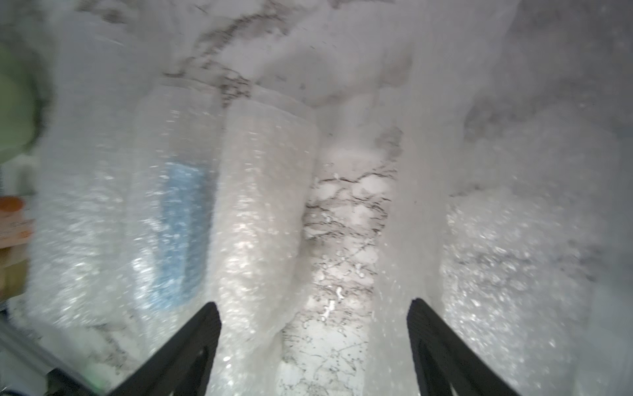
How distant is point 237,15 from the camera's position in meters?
0.222

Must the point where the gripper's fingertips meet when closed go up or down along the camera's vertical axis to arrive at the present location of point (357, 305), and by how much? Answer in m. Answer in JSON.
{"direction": "down", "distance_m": 0.043}

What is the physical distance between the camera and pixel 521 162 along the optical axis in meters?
0.155

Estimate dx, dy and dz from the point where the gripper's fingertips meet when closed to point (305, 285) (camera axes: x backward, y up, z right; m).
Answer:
(-0.117, -0.032, -0.003)

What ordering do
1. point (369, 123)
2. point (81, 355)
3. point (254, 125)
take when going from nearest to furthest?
point (254, 125) → point (369, 123) → point (81, 355)

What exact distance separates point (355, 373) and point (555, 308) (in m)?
0.157

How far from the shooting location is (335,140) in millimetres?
196

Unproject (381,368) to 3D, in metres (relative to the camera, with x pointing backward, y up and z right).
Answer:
(-0.192, -0.143, 0.064)

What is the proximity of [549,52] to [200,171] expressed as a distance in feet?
0.877

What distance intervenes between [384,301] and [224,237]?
14.1 cm

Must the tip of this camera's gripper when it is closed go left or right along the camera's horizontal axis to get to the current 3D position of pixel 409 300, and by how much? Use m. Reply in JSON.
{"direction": "right", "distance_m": 0.084}

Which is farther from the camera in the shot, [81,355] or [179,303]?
[81,355]

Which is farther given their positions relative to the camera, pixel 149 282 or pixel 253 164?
pixel 149 282

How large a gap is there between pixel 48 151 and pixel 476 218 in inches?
13.94

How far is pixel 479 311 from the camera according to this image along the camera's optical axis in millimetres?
167

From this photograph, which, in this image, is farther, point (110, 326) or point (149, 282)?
point (110, 326)

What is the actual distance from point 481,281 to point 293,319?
163mm

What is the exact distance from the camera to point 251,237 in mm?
151

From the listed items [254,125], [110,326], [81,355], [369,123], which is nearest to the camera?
[254,125]

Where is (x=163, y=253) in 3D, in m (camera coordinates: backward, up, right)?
(-0.188, -0.049, -0.122)

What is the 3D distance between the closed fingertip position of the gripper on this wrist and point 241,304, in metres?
0.077

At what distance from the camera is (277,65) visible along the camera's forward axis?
0.692ft

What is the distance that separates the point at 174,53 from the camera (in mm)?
249

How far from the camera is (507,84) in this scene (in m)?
0.155

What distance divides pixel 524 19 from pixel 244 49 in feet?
0.731

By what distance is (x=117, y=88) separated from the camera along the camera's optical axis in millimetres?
190

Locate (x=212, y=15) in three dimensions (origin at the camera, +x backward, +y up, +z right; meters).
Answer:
(-0.231, 0.171, -0.100)
